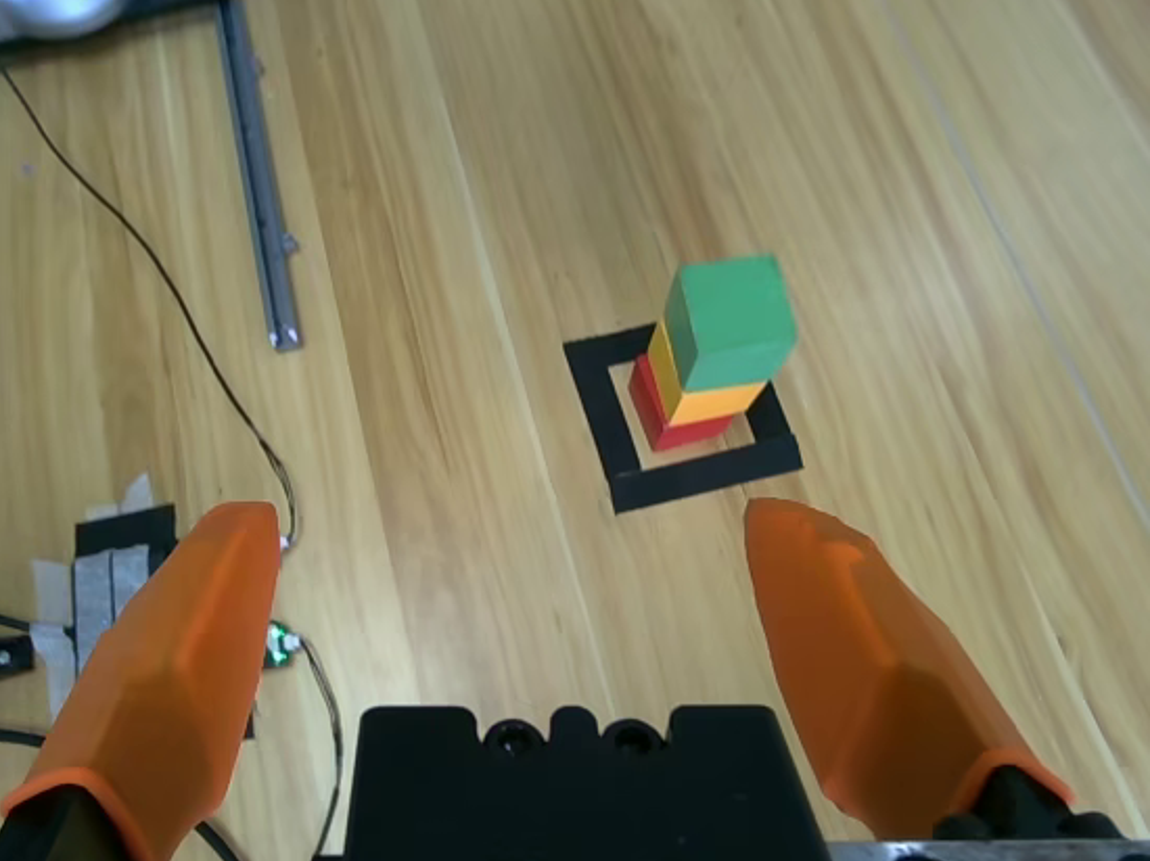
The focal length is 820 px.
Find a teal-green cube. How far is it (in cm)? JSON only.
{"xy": [728, 310], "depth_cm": 32.9}
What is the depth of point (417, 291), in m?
0.472
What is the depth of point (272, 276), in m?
0.465
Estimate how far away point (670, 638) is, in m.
0.407
